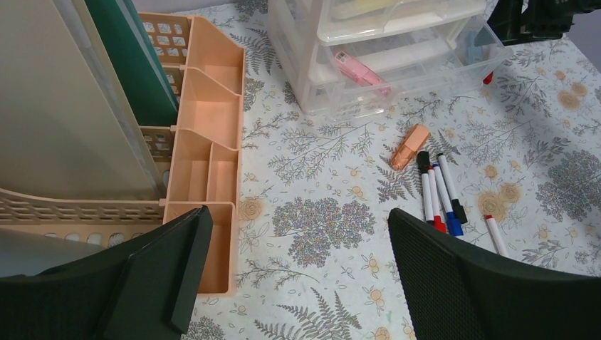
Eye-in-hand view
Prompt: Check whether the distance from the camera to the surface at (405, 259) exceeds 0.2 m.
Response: No.

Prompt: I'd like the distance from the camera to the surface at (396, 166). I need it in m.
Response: 0.424 m.

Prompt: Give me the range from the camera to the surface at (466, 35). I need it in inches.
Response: 18.9 in.

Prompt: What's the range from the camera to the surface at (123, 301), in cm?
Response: 7.7 cm.

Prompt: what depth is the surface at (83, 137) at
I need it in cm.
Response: 23.4 cm.

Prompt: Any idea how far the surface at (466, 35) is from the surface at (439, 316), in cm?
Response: 51.5 cm.

